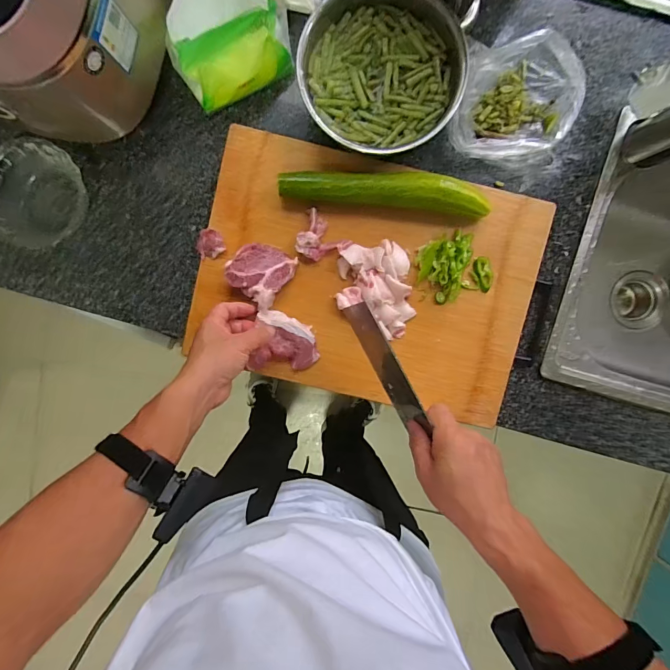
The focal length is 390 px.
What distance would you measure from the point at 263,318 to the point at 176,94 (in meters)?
0.325

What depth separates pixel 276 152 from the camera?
0.513m

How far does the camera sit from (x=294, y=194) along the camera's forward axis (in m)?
0.486

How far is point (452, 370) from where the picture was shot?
1.751 feet

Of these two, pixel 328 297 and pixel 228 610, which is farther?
pixel 328 297

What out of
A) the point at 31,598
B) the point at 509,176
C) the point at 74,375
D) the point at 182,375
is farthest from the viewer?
the point at 74,375

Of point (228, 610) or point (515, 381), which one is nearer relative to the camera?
point (228, 610)

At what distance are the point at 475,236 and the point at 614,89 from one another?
27.2 cm

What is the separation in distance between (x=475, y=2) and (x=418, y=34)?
0.120 metres

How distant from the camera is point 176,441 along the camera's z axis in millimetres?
371

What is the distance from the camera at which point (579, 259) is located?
53.4 centimetres

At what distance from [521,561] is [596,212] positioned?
0.455 metres

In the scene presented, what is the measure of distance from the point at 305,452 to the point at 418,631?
1.119 meters

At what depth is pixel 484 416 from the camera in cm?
53.6

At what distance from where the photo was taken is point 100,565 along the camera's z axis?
0.309 metres

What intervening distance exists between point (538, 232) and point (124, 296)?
572mm

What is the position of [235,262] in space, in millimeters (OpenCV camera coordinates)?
(-128, -93, 496)

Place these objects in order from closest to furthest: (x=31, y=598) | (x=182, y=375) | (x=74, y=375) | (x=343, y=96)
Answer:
(x=31, y=598) < (x=182, y=375) < (x=343, y=96) < (x=74, y=375)

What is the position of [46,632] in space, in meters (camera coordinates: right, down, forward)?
(-0.207, 0.213, 0.277)

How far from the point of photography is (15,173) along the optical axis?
0.505 meters

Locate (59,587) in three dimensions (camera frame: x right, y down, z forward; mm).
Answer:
(-203, 186, 284)

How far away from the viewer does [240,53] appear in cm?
46.5
